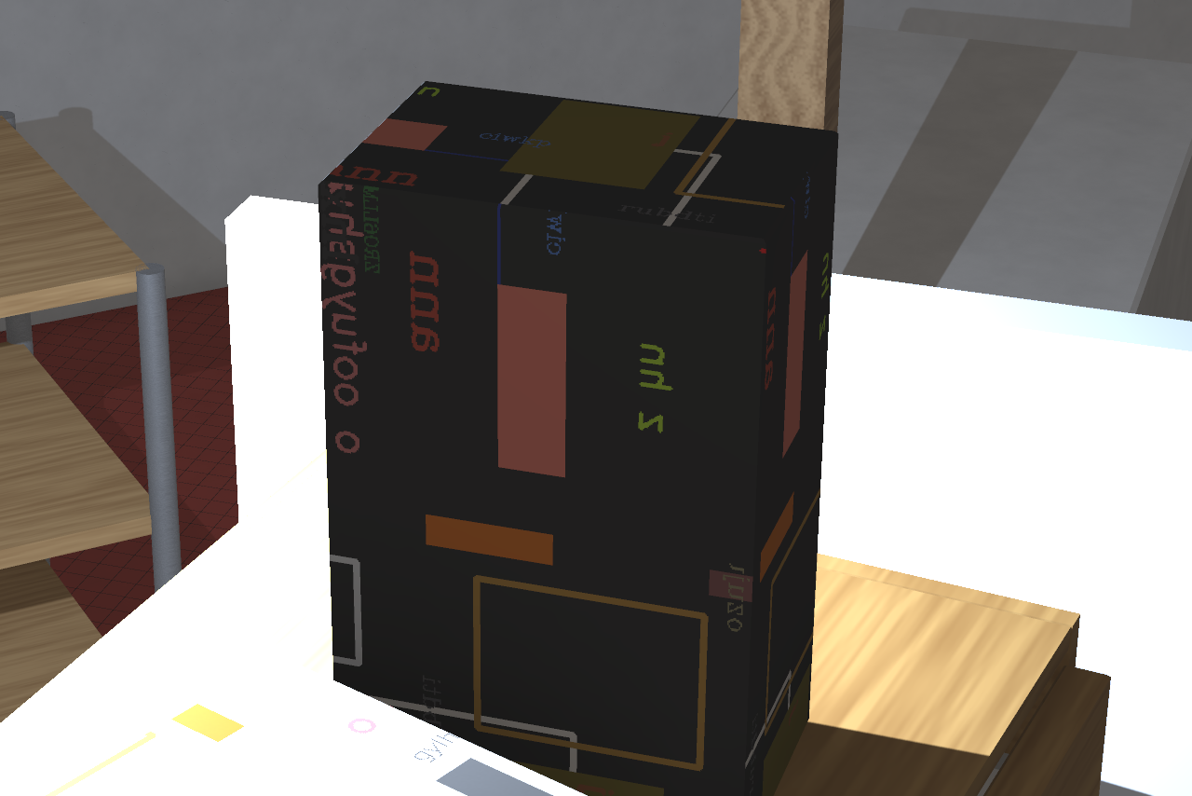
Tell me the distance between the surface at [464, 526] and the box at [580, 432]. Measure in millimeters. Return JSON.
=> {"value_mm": 37}
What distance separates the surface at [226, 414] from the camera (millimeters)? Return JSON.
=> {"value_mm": 3367}
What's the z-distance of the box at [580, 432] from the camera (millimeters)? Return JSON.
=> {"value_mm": 619}
